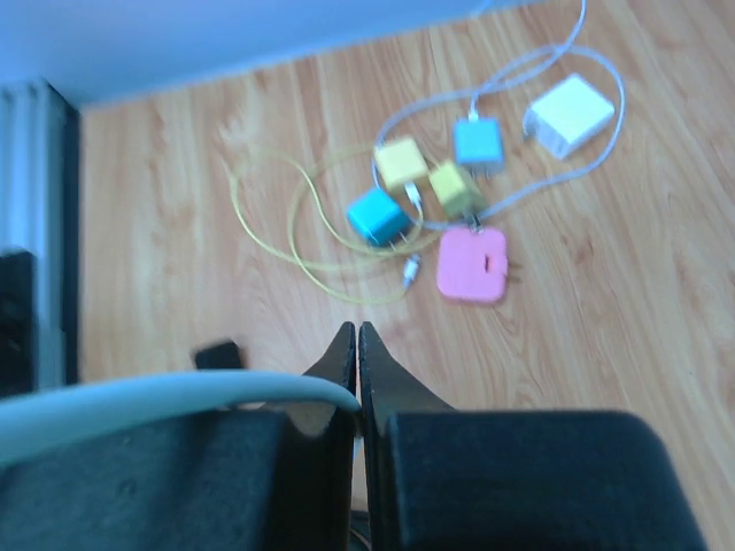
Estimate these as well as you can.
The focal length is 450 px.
Does the spot at pixel <612, 264> lie farther from the camera than the spot at pixel <80, 62>? Return a boolean.
False
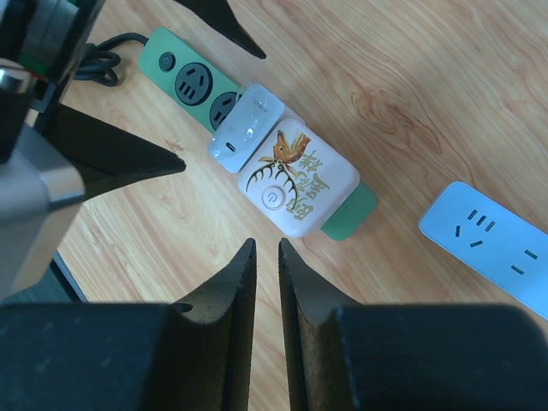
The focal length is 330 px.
Does the spot at pixel <524, 278> lie farther from the camera than the spot at pixel <384, 294>? Return a boolean.
False
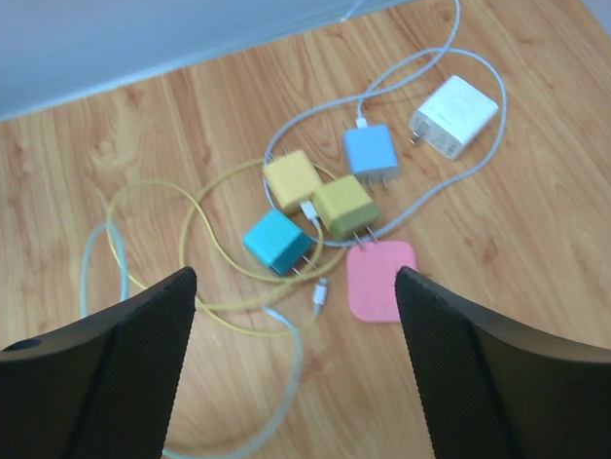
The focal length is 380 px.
Does the spot at pixel <531, 81> lie farther from the camera than the spot at pixel <53, 414>? Return a boolean.
True
